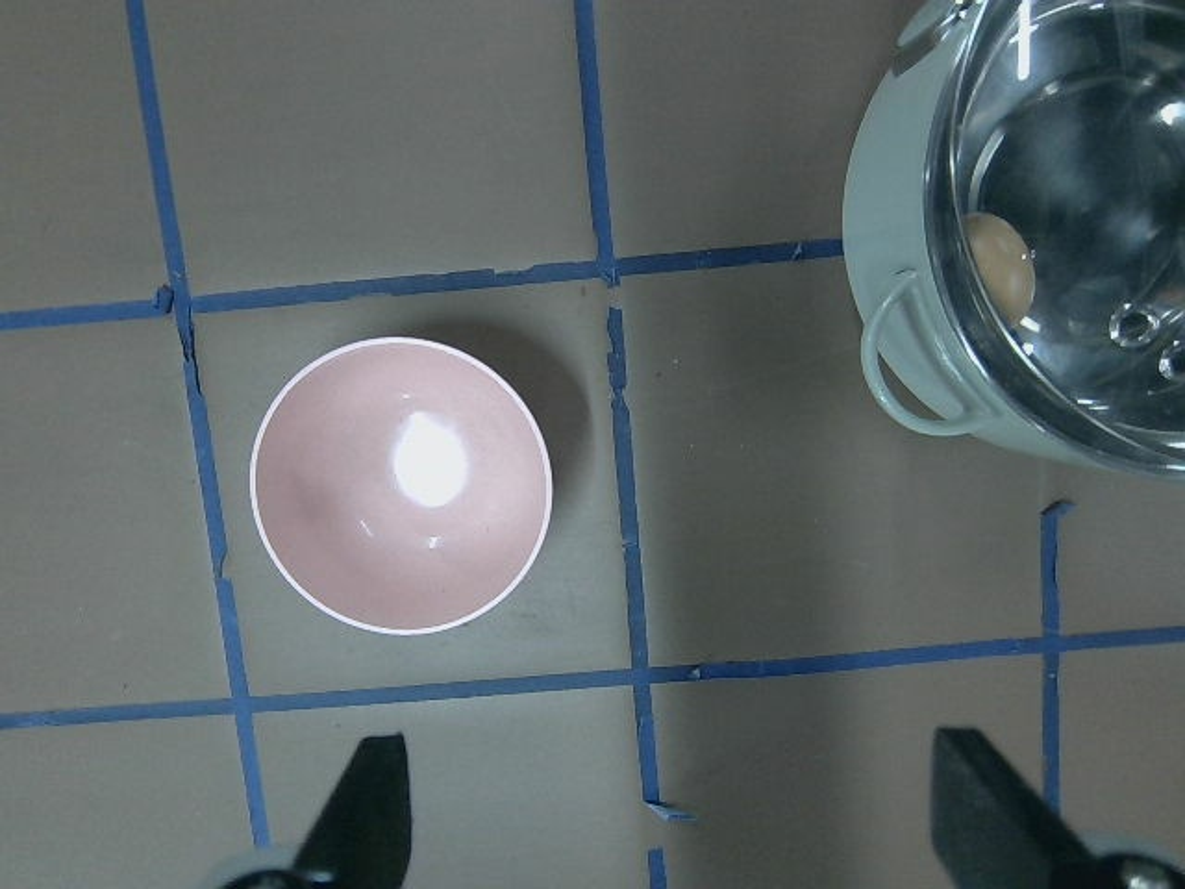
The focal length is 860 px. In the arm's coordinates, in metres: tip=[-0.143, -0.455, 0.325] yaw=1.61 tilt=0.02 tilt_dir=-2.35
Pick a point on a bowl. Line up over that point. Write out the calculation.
Bowl: pixel (400, 467)
Spot straight below the gripper: (630, 489)
Offset right in the image ≈ -0.128 m
Offset up in the image ≈ 0.016 m
Image right, in the arm's axes = (cos(yaw), sin(yaw)) = (cos(1.61), sin(1.61)) = (-0.039, 0.999)
Image up, in the arm's axes = (-sin(yaw), cos(yaw)) = (-0.999, -0.039)
Move = offset right * image right + offset up * image up = -0.128 * (-0.039, 0.999) + 0.016 * (-0.999, -0.039) = (-0.011, -0.128) m
Target = tip + move = (-0.143, -0.455) + (-0.011, -0.128) = (-0.154, -0.583) m
Distance to move = sqrt((-0.011)^2 + (-0.128)^2) = 0.128 m
Lined up to begin with (within 0.02 m)? 0.128 >= 0.02, so no
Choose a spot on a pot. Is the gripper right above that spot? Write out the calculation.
Pot: pixel (1013, 195)
Spot straight below the gripper: (630, 489)
Offset right in the image ≈ 0.195 m
Offset up in the image ≈ 0.150 m
Image right, in the arm's axes = (cos(yaw), sin(yaw)) = (cos(1.61), sin(1.61)) = (-0.039, 0.999)
Image up, in the arm's axes = (-sin(yaw), cos(yaw)) = (-0.999, -0.039)
Move = offset right * image right + offset up * image up = 0.195 * (-0.039, 0.999) + 0.150 * (-0.999, -0.039) = (-0.157, 0.189) m
Target = tip + move = (-0.143, -0.455) + (-0.157, 0.189) = (-0.300, -0.266) m
Distance to move = sqrt((-0.157)^2 + 0.189^2) = 0.246 m
Lined up (within 0.02 m)? 0.246 >= 0.02, so no
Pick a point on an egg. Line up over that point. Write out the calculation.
Egg: pixel (1002, 254)
Spot straight below the gripper: (630, 489)
Offset right in the image ≈ 0.169 m
Offset up in the image ≈ 0.116 m
Image right, in the arm's axes = (cos(yaw), sin(yaw)) = (cos(1.61), sin(1.61)) = (-0.039, 0.999)
Image up, in the arm's axes = (-sin(yaw), cos(yaw)) = (-0.999, -0.039)
Move = offset right * image right + offset up * image up = 0.169 * (-0.039, 0.999) + 0.116 * (-0.999, -0.039) = (-0.122, 0.164) m
Target = tip + move = (-0.143, -0.455) + (-0.122, 0.164) = (-0.265, -0.291) m
Distance to move = sqrt((-0.122)^2 + 0.164^2) = 0.204 m
Lined up to begin with (within 0.02 m)? 0.204 >= 0.02, so no
